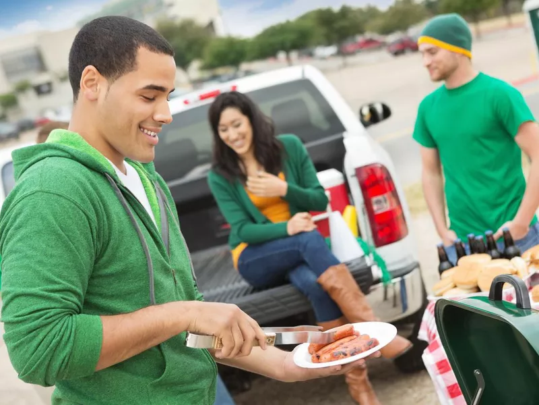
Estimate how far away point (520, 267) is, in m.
2.699
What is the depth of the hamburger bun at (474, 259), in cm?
286.1
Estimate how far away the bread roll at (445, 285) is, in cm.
281.6
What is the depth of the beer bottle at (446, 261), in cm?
332.2
